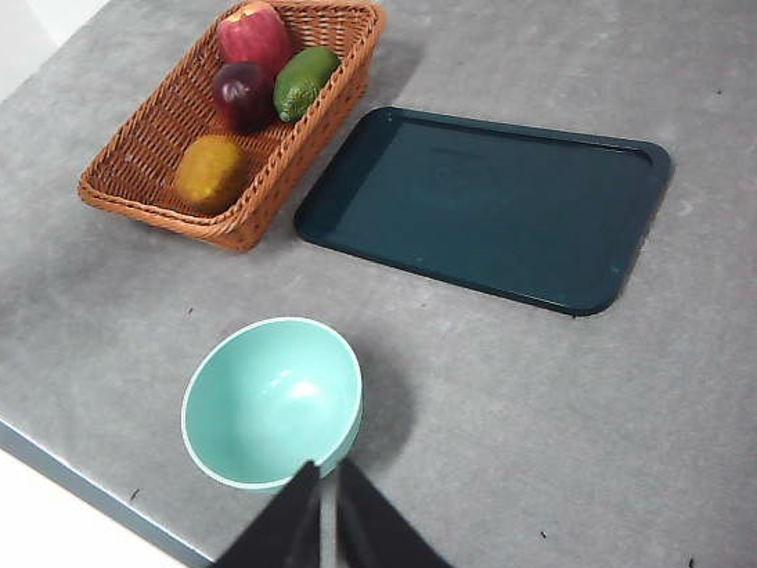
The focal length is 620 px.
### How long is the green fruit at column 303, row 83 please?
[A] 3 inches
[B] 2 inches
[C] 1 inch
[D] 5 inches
A

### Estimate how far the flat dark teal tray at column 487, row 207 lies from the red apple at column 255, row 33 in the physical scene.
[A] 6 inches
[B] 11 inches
B

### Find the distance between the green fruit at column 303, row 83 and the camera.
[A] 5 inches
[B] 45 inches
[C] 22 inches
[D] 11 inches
C

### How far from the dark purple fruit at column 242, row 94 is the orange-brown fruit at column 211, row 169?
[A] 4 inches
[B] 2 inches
A

